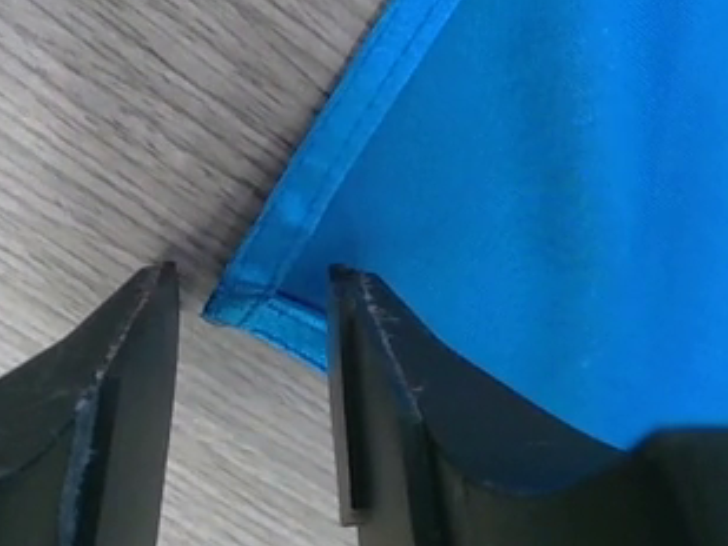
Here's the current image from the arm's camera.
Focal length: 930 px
Say the depth of the spot at pixel (x=437, y=493).
1) 26 mm
2) 77 mm
3) 45 mm
2
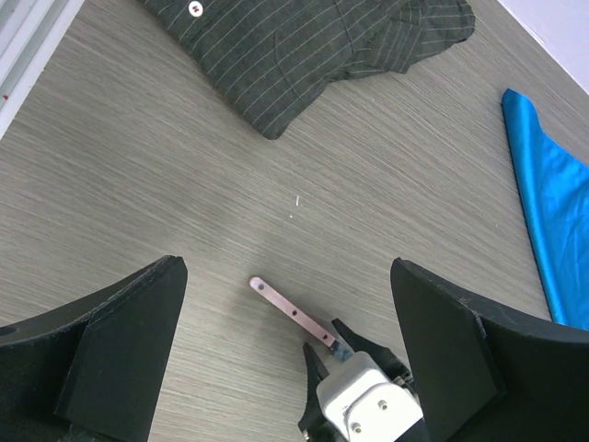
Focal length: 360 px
Say the depth of the spot at pixel (x=70, y=267).
1) 625 mm
2) 296 mm
3) 430 mm
2
